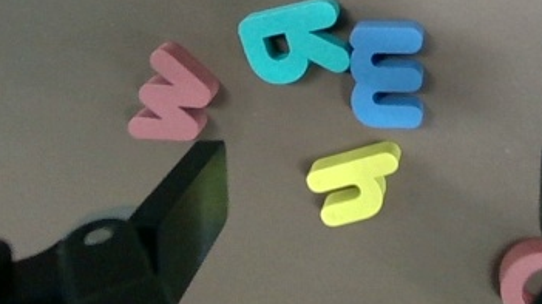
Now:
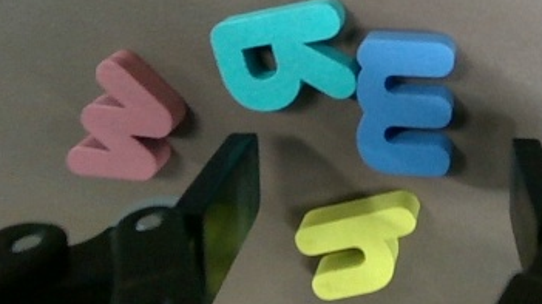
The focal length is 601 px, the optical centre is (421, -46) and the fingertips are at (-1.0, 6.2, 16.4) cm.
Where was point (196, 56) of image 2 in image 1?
[227, 44]
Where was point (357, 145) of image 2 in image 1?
[352, 107]
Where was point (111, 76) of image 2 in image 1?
[162, 61]
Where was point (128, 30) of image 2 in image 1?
[173, 25]
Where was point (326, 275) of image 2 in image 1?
[331, 207]
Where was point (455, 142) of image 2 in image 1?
[425, 102]
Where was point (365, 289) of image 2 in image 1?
[361, 216]
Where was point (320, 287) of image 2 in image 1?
[327, 217]
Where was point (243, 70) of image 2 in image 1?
[263, 53]
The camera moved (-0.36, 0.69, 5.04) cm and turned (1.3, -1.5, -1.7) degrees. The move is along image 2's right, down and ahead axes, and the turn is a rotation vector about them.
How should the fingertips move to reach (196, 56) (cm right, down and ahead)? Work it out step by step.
Match in image 1: (227, 44)
Lens distortion: small
Without the rotation = (227, 44) rotated by (-1.3, 1.5, 1.7) degrees = (241, 52)
Shift in x = 241 - 196 = 45 px
Pixels from centre = 241 - 421 = -180 px
Depth = (focal length * move right - pixels from centre * move ahead) / shift = (601 * (-0.36) - (-180) * 5.04) / 45 = (-216.36 - (-907.2)) / 45 = 690.84 / 45 = 15.4 cm
Right of the camera = (x - centre x) * depth / focal length = (196 - 421) * 15.4 / 601 = -5.8 cm
Down from the camera = (y - centre y) * depth / focal length = (56 - (-46)) * 15.4 / 601 = 2.6 cm
From the fingertips = (right, down, depth) - fingertips = (-5.8, 2.6, 15.4) - (-1.0, 6.2, 16.4) = (-4.8, -3.6, -1.0) cm
Would closing now pinch that exact spot? no
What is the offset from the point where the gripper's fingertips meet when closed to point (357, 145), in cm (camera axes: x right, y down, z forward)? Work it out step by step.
Match in image 1: (352, 107)
Lens distortion: small
Without the rotation = (352, 107) rotated by (-1.3, 1.5, 1.7) degrees = (363, 119)
Shift in y = 119 - 145 = -26 px
Pixels from centre = 119 - (-46) = 165 px
Depth = (focal length * move down - pixels from centre * move ahead) / shift = (601 * 0.69 - 165 * 5.04) / (-26) = (414.69 - 831.6) / (-26) = -416.91 / (-26) = 16.0 cm
Right of the camera = (x - centre x) * depth / focal length = (357 - 421) * 16.0 / 601 = -1.7 cm
Down from the camera = (y - centre y) * depth / focal length = (145 - (-46)) * 16.0 / 601 = 5.1 cm
From the fingertips = (right, down, depth) - fingertips = (-1.7, 5.1, 16.0) - (-1.0, 6.2, 16.4) = (-0.7, -1.1, -0.4) cm
Would closing now pinch that exact spot? maybe
